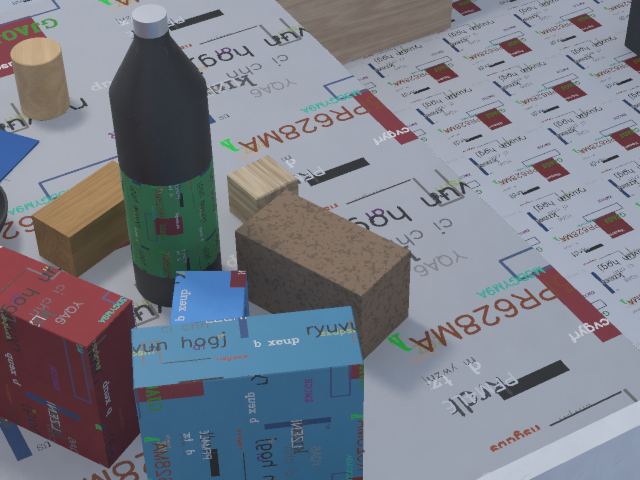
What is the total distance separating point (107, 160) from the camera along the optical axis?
152.3 centimetres

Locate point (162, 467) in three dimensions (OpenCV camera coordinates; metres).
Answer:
(-0.120, 0.174, 1.039)

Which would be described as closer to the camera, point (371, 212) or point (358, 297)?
point (358, 297)

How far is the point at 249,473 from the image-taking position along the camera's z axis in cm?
105.7

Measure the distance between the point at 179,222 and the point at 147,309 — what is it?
11.7cm

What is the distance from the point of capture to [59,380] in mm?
1145

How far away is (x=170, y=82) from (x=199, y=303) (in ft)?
0.667

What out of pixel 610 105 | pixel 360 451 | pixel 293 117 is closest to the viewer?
pixel 360 451

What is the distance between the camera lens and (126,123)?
120.5cm

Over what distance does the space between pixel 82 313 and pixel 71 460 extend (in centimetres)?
15.8

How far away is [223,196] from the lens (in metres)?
1.473

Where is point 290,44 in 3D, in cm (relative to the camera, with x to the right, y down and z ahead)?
(-3.7, -24.3, 169.4)

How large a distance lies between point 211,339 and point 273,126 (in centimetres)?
59.0

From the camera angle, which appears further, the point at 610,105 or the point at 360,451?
the point at 610,105

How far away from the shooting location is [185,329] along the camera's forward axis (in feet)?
3.353

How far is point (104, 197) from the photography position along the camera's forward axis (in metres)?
1.388

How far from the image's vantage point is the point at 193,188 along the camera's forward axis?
4.121 feet
